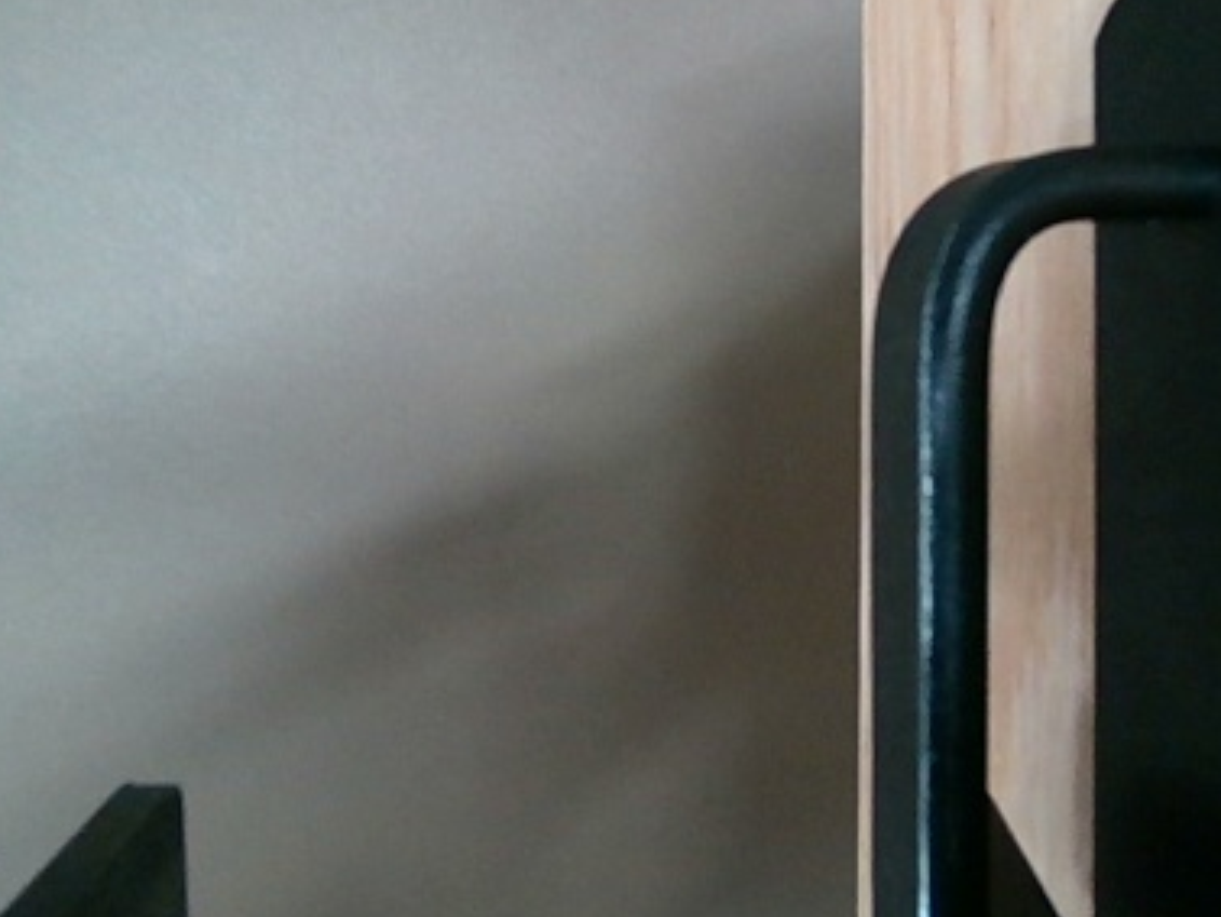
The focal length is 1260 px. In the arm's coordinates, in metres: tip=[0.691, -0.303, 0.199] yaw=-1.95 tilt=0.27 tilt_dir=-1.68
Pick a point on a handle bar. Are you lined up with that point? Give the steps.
Handle bar: pixel (927, 623)
Spot straight below the gripper: (415, 478)
Offset right in the image ≈ 0.025 m
Offset up in the image ≈ 0.031 m (measured in the arm's xy plane; from this camera angle, the point appears below the landing spot)
Image right, in the arm's axes = (cos(yaw), sin(yaw)) = (cos(-1.95), sin(-1.95)) = (-0.370, -0.929)
Image up, in the arm's axes = (-sin(yaw), cos(yaw)) = (0.929, -0.370)
Move = offset right * image right + offset up * image up = 0.025 * (-0.370, -0.929) + 0.031 * (0.929, -0.370) = (0.020, -0.035) m
Goal = tip + move = (0.691, -0.303) + (0.020, -0.035) = (0.711, -0.338) m
Distance to move = sqrt(0.020^2 + (-0.035)^2) = 0.040 m
Lined up (within 0.02 m)? 0.040 >= 0.02, so no
